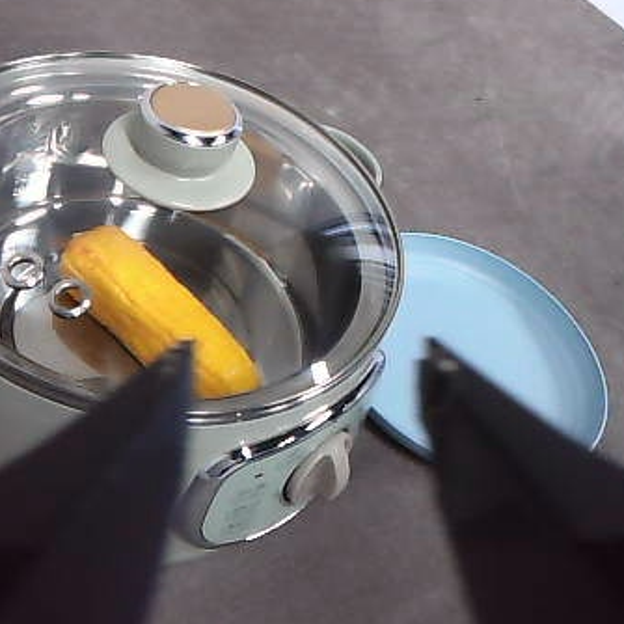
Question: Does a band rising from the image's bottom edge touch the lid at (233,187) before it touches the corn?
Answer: no

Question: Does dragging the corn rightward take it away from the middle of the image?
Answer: no

